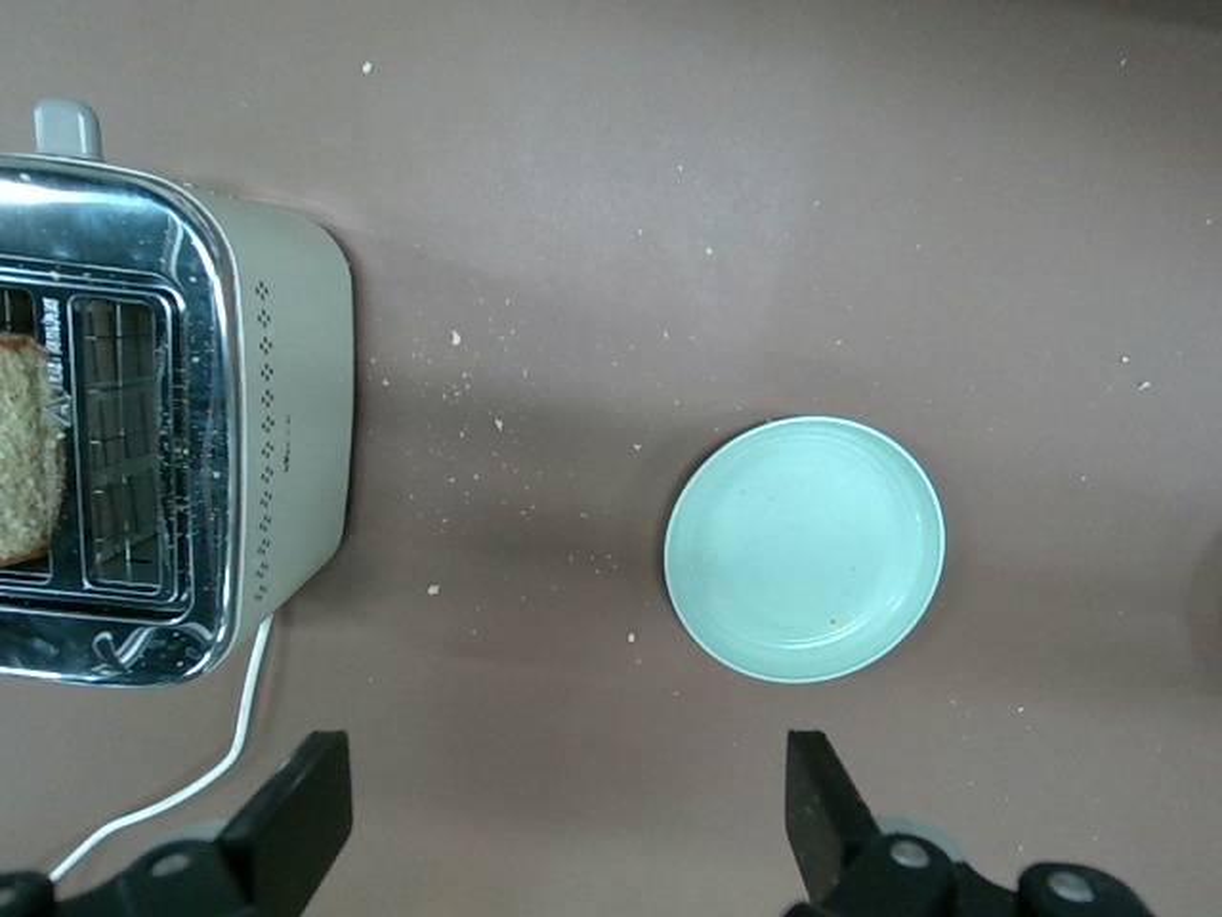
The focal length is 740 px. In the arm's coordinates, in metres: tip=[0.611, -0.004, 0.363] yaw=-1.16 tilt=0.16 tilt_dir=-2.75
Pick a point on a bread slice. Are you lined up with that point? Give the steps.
Bread slice: pixel (31, 449)
Where the gripper would land: (603, 425)
Offset right in the image ≈ -0.259 m
Offset up in the image ≈ 0.029 m (measured parallel to the ground, though from here the point appears below the landing spot)
Image right, in the arm's axes = (cos(yaw), sin(yaw)) = (cos(-1.16), sin(-1.16)) = (0.399, -0.917)
Image up, in the arm's axes = (-sin(yaw), cos(yaw)) = (0.917, 0.399)
Move = offset right · image right + offset up · image up = -0.259 · (0.399, -0.917) + 0.029 · (0.917, 0.399) = (-0.077, 0.249) m
Goal = tip + move = (0.611, -0.004) + (-0.077, 0.249) = (0.534, 0.245) m
Length of the move = √((-0.077)² + 0.249²) = 0.261 m
Lined up (within 0.02 m)? 0.261 ≥ 0.02, so no
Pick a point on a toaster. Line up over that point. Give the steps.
Toaster: pixel (188, 310)
Where the gripper would land: (603, 425)
Offset right in the image ≈ -0.176 m
Offset up in the image ≈ 0.091 m
Image right, in the arm's axes = (cos(yaw), sin(yaw)) = (cos(-1.16), sin(-1.16)) = (0.399, -0.917)
Image up, in the arm's axes = (-sin(yaw), cos(yaw)) = (0.917, 0.399)
Move = offset right · image right + offset up · image up = -0.176 · (0.399, -0.917) + 0.091 · (0.917, 0.399) = (0.013, 0.198) m
Goal = tip + move = (0.611, -0.004) + (0.013, 0.198) = (0.624, 0.194) m
Length of the move = √(0.013² + 0.198²) = 0.198 m
Lined up before the move (within 0.02 m)? 0.198 ≥ 0.02, so no
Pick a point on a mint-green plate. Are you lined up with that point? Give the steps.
Mint-green plate: pixel (808, 533)
Where the gripper would land: (603, 425)
Offset right in the image ≈ 0.145 m
Offset up in the image ≈ -0.082 m
Image right, in the arm's axes = (cos(yaw), sin(yaw)) = (cos(-1.16), sin(-1.16)) = (0.399, -0.917)
Image up, in the arm's axes = (-sin(yaw), cos(yaw)) = (0.917, 0.399)
Move = offset right · image right + offset up · image up = 0.145 · (0.399, -0.917) + (-0.082) · (0.917, 0.399) = (-0.017, -0.166) m
Goal = tip + move = (0.611, -0.004) + (-0.017, -0.166) = (0.594, -0.170) m
Length of the move = √((-0.017)² + (-0.166)²) = 0.167 m
Lined up (within 0.02 m)? 0.167 ≥ 0.02, so no
